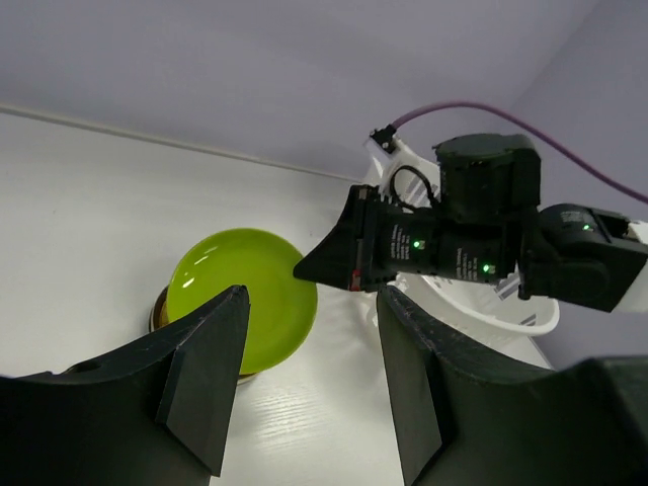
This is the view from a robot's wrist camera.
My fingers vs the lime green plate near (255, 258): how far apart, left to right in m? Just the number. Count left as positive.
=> 0.070
